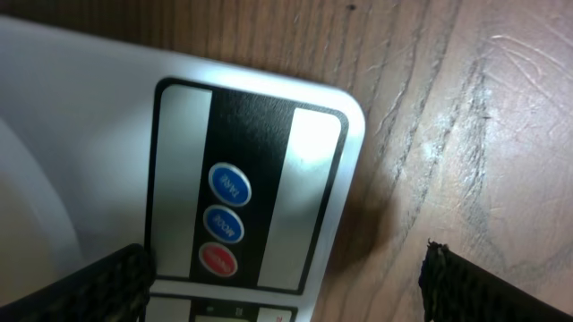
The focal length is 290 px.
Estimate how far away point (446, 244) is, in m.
0.12
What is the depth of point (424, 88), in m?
0.10
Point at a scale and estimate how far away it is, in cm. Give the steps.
Position in the image: (193, 150)
Edge pixels: (34, 160), (337, 223)
Apparent size = √((337 - 34)² + (223 - 160)²) = 309 px
Real size ≈ 9.4 cm
Depth = focal length × real size / apparent size = 290 × 9.4 / 309 = 8.8 cm
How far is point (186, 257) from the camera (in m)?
0.10
